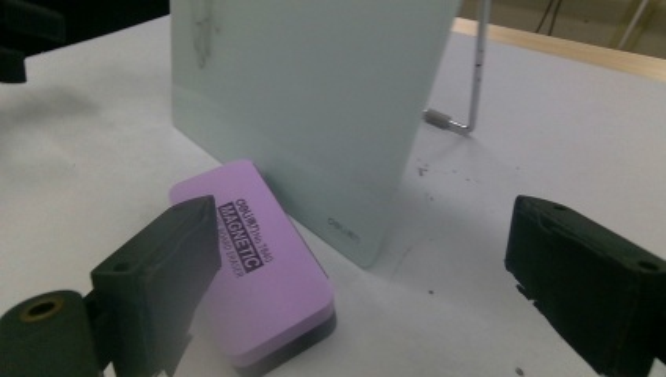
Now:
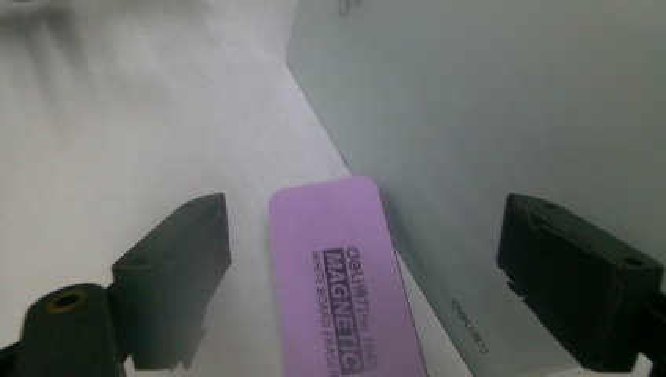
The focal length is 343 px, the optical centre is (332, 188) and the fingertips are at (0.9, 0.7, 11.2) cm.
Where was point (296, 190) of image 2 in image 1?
[189, 181]
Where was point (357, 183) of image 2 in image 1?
[235, 164]
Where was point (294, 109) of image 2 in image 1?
[185, 151]
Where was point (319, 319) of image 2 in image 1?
[222, 246]
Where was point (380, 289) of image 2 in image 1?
[266, 215]
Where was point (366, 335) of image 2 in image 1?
[260, 244]
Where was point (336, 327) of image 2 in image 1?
[237, 247]
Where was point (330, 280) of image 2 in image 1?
[226, 222]
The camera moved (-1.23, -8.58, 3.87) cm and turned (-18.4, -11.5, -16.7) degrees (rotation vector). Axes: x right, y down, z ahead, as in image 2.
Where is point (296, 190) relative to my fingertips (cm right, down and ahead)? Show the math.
Match in image 1: (189, 181)
Lens distortion: small
Corrected for the turn = (189, 181) rotated by (18.4, 11.5, 16.7) degrees = (281, 38)
Parallax in y = 38 - 190 = -152 px
Pixels from centre = 38 - 188 = -150 px
Depth = (focal length * move down - pixels from centre * move ahead) / parallax = (343 * (-8.58) - (-150) * 3.87) / (-152) = (-2942.94 - (-580.5)) / (-152) = -2362.44 / (-152) = 15.5 cm
Right of the camera = (x - centre x) * depth / focal length = (296 - 332) * 15.5 / 343 = -1.6 cm
Down from the camera = (y - centre y) * depth / focal length = (190 - 188) * 15.5 / 343 = 0.1 cm
From the fingertips = (right, down, depth) - fingertips = (-1.6, 0.1, 15.5) - (0.9, 0.7, 11.2) = (-2.5, -0.6, 4.3) cm
Between the fingers? no
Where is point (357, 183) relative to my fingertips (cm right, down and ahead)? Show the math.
Match in image 1: (235, 164)
Lens distortion: small
Corrected for the turn = (235, 164) rotated by (18.4, 11.5, 16.7) degrees = (329, 32)
Parallax in y = 32 - 183 = -151 px
Pixels from centre = 32 - 188 = -156 px
Depth = (focal length * move down - pixels from centre * move ahead) / parallax = (343 * (-8.58) - (-156) * 3.87) / (-151) = (-2942.94 - (-603.72)) / (-151) = -2339.22 / (-151) = 15.5 cm
Right of the camera = (x - centre x) * depth / focal length = (357 - 332) * 15.5 / 343 = 1.1 cm
Down from the camera = (y - centre y) * depth / focal length = (183 - 188) * 15.5 / 343 = -0.2 cm
From the fingertips = (right, down, depth) - fingertips = (1.1, -0.2, 15.5) - (0.9, 0.7, 11.2) = (0.2, -0.9, 4.3) cm
Between the fingers? no
